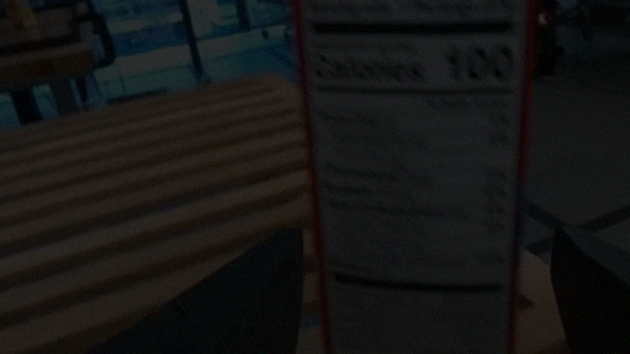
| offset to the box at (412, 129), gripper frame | left: 0.006 metres, then up: 0.025 metres, then forward: 0.001 metres |
